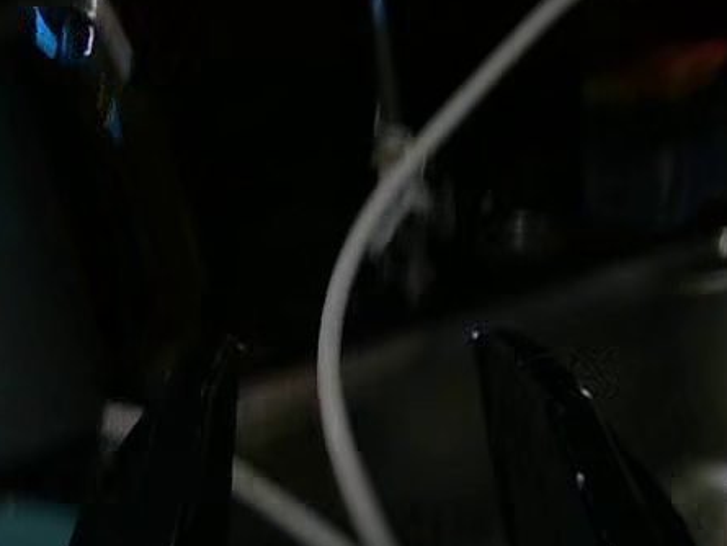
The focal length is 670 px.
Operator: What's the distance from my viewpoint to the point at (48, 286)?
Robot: 36.4 cm
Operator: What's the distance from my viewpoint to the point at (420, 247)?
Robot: 50.8 cm
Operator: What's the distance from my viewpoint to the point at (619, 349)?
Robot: 51.9 cm
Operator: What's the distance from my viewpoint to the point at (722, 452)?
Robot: 55.5 cm
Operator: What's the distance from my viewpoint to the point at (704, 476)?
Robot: 55.8 cm
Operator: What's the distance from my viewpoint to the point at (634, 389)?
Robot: 53.2 cm
